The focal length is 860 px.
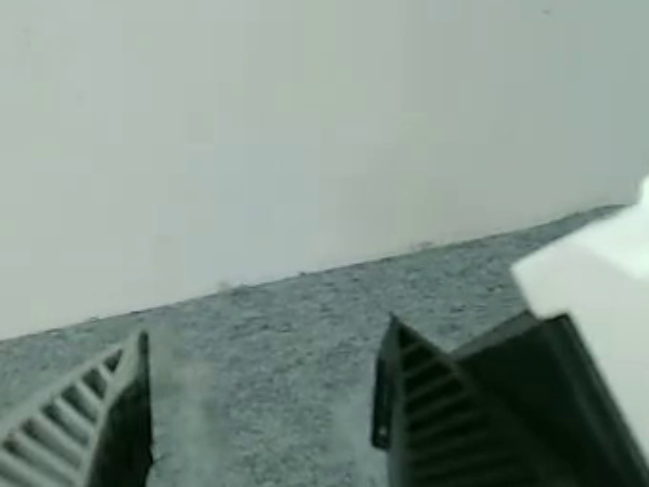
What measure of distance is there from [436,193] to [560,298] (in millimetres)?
376

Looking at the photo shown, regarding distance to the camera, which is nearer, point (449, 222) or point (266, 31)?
point (266, 31)

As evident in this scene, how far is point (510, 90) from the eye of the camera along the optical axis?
469 mm

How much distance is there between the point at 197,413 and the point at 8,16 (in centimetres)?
20.2

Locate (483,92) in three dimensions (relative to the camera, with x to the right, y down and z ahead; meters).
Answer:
(0.084, -0.080, 0.465)

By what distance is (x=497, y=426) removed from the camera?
10.8 centimetres

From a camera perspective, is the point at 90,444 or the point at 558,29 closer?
the point at 90,444

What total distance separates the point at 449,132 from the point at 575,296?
36.9cm

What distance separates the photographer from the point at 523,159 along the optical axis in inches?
19.24

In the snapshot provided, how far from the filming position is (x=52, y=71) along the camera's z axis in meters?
0.400

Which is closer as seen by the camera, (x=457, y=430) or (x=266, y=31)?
(x=457, y=430)

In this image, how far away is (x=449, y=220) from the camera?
0.492m

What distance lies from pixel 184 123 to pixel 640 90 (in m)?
0.253

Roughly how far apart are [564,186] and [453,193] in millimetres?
67

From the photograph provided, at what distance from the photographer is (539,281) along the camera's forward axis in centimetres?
11.2

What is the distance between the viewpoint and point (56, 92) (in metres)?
0.405

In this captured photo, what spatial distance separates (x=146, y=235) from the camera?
1.473 ft

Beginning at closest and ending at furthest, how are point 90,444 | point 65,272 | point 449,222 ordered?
point 90,444, point 65,272, point 449,222

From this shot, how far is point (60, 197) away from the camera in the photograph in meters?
0.428

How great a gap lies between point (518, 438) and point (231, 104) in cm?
34.4

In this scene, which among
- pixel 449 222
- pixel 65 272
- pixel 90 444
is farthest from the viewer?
pixel 449 222

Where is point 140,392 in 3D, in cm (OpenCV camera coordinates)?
(-2.5, 2.0, 11.7)

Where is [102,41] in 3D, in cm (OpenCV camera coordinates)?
(-10.6, -9.7, 40.0)
